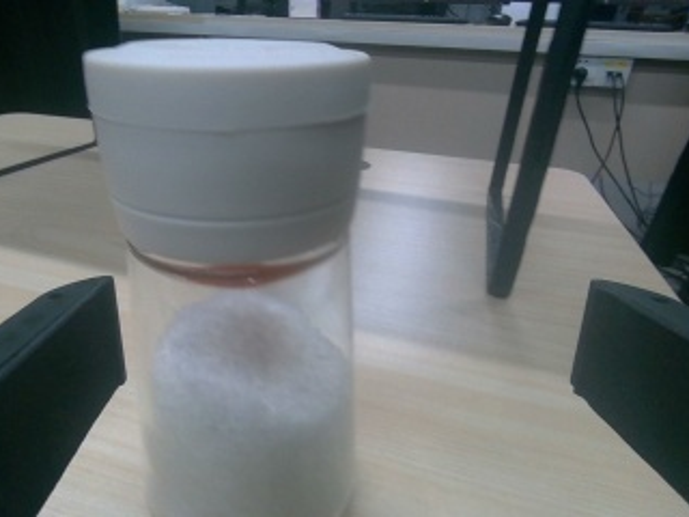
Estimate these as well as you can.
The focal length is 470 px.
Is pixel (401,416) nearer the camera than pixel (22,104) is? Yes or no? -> Yes.
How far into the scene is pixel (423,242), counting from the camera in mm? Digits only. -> 314
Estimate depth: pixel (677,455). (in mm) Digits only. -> 76
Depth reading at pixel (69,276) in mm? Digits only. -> 266
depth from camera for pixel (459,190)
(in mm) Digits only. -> 417
